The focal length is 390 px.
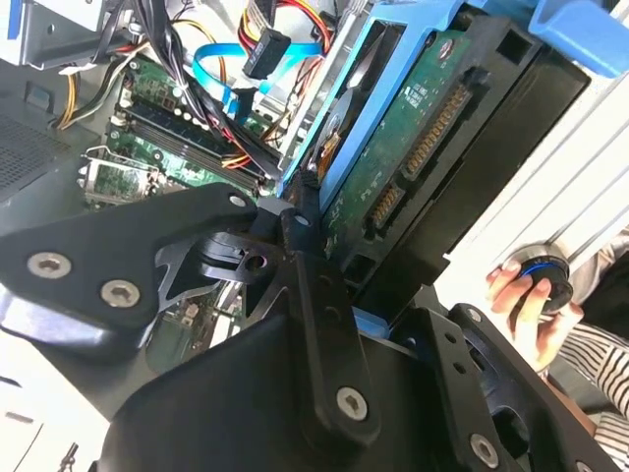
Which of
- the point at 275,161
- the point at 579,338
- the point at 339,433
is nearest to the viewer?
the point at 339,433

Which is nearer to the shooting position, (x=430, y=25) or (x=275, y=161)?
(x=430, y=25)

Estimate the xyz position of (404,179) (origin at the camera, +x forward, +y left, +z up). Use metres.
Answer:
(0.100, -0.023, 0.014)

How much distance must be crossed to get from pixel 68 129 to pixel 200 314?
0.241m

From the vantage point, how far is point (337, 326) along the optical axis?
0.254ft

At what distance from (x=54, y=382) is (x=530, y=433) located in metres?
0.095

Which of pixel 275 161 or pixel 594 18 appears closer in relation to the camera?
pixel 594 18

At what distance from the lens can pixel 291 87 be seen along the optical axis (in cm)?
35.8

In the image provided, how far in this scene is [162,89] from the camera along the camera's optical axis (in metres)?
0.354

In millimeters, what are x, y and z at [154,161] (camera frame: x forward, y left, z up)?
(391, 159, 73)

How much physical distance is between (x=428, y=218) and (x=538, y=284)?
38.4 centimetres

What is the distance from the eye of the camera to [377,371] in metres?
0.082

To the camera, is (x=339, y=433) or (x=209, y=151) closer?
(x=339, y=433)

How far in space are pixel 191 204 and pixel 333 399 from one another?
0.060 meters

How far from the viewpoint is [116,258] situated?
7.2 cm

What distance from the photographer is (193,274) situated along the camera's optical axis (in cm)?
10.1

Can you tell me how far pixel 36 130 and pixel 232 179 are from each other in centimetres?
17.8

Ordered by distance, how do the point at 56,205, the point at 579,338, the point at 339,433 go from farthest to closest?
the point at 579,338, the point at 56,205, the point at 339,433

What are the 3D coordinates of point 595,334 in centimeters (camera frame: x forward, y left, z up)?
(68.4, -50.1, -17.8)

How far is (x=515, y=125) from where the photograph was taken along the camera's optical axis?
87 mm

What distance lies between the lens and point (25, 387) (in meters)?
0.065

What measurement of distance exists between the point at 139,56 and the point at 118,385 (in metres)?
0.356

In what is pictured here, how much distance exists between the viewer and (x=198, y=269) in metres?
0.102
